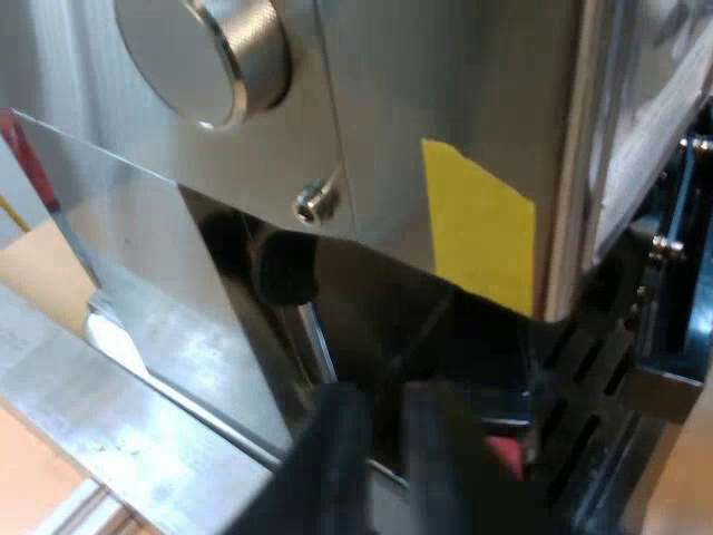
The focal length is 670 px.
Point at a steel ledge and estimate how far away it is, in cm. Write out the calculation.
Location: (110, 445)
Opposite edges: (78, 462), (136, 379)
Apparent size = √((136 − 78)² + (462 − 379)²) = 101 px
Real size ≈ 5.2 cm
Distance from the camera = focal length × real size / apparent size = 670 × 5.2 / 101 = 34.5 cm
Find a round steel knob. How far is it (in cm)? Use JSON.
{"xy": [207, 50], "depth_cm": 14.2}
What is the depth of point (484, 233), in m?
0.15
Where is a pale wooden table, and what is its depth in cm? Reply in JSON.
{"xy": [33, 492], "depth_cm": 38.5}
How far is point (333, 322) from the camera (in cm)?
30.0
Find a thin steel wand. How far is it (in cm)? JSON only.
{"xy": [315, 340], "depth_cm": 27.9}
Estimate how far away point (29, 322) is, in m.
0.42
